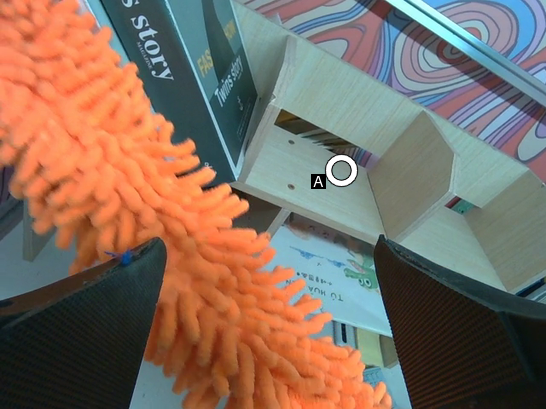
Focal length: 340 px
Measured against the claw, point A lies right.
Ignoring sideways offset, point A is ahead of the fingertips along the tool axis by 23.8 cm.
